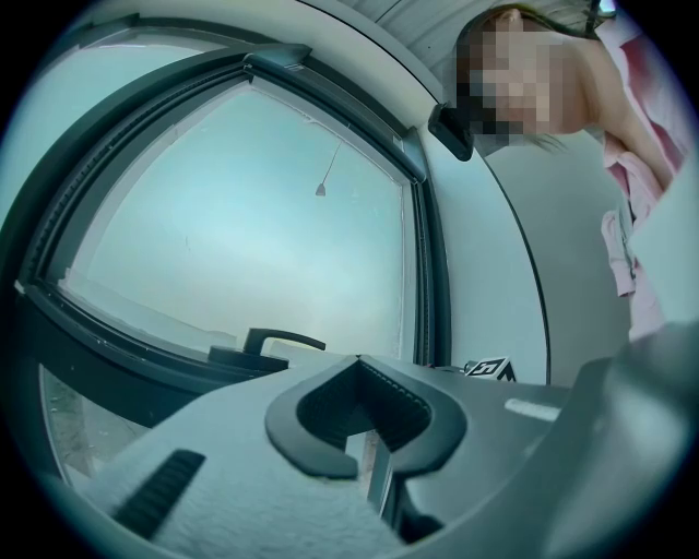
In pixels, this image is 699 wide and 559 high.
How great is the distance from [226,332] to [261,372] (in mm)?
87

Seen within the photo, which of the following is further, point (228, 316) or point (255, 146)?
point (255, 146)

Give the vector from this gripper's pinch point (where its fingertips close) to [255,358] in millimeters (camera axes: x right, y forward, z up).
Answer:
(-150, 95, -66)

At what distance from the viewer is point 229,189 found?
0.863 ft

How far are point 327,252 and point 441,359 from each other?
413mm

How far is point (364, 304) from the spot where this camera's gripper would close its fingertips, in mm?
299

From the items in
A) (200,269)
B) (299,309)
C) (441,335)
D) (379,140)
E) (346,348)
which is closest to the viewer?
(200,269)

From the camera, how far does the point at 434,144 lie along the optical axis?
27.62 inches

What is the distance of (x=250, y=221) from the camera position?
0.922 ft

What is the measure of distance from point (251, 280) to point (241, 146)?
0.32 m

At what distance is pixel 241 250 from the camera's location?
10.33 inches

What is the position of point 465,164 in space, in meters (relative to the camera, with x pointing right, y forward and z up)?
(0.479, 0.542, 0.477)

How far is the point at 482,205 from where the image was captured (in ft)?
1.51

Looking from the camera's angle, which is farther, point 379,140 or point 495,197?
point 379,140

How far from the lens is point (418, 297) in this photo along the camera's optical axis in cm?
46.4

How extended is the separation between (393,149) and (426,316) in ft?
1.98

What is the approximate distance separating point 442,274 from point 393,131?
105.0cm

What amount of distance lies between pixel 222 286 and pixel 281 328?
0.406 feet

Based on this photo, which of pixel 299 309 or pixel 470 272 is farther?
pixel 470 272

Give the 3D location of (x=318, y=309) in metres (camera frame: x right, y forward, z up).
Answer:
(-0.070, 0.329, -0.068)

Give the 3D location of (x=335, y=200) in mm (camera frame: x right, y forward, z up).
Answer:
(-46, 425, 207)

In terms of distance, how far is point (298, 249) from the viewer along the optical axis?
0.33m

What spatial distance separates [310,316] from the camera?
317 mm

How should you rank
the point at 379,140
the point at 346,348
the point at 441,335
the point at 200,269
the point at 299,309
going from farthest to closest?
the point at 379,140 > the point at 441,335 > the point at 346,348 > the point at 299,309 > the point at 200,269

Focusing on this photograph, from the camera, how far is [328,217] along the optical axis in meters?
0.40

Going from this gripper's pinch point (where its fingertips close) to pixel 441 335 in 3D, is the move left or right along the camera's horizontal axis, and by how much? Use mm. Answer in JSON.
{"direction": "right", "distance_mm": 240}

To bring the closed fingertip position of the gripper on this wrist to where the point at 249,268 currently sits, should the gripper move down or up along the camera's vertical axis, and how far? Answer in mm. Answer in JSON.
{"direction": "up", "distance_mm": 68}
